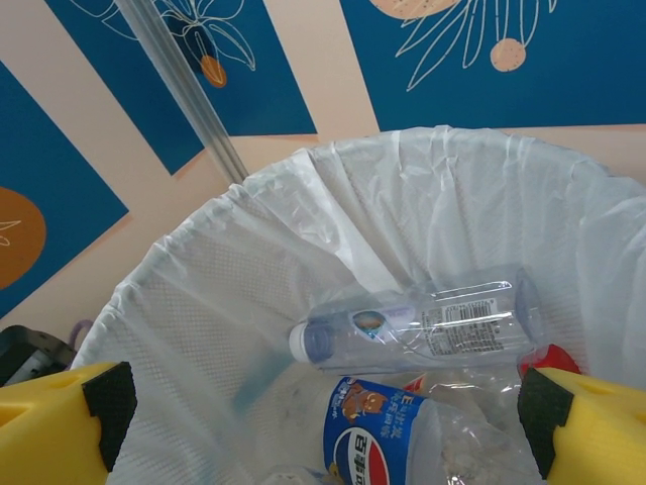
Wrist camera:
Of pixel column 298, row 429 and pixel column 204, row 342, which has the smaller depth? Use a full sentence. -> In the comparison between pixel column 298, row 429 and pixel column 204, row 342, the closer to the camera is pixel column 204, row 342.
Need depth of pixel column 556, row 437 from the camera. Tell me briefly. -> Pixel column 556, row 437 sits 8.2 cm from the camera.
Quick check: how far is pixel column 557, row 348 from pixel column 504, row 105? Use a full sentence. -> In the real scene, pixel column 557, row 348 and pixel column 504, row 105 are separated by 33.8 cm, point to point.
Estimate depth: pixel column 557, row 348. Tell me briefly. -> The camera depth at pixel column 557, row 348 is 21.4 cm.
